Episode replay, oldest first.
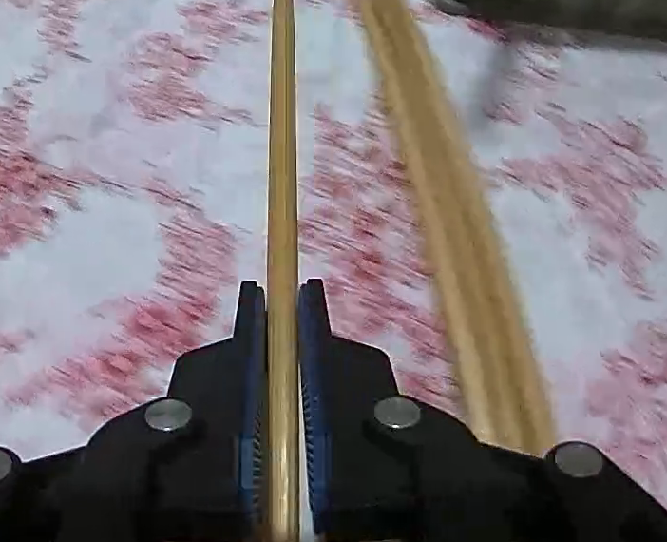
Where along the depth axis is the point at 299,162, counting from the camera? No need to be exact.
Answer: From the lens, the point at 299,162 is about 16 centimeters away.
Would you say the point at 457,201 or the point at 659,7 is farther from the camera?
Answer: Checking the point at 457,201 against the point at 659,7, the farther from the camera turns out to be the point at 659,7.
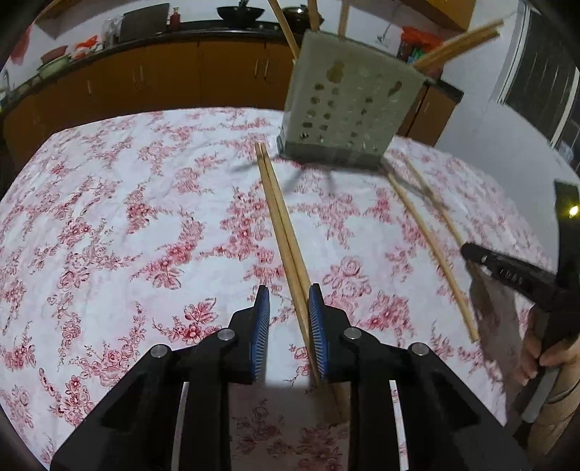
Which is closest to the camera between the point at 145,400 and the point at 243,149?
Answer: Weighing the point at 145,400 against the point at 243,149 for camera distance, the nearer is the point at 145,400.
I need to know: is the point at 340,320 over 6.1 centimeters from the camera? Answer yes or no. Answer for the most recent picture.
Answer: Yes
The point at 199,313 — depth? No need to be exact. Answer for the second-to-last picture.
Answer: Measured from the camera, the point at 199,313 is 13 centimeters away.
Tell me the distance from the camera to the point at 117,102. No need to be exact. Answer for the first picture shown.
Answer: The range from the camera to the point at 117,102 is 16 centimeters.
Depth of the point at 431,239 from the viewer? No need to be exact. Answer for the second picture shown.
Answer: By my estimate, the point at 431,239 is 20 centimeters from the camera.
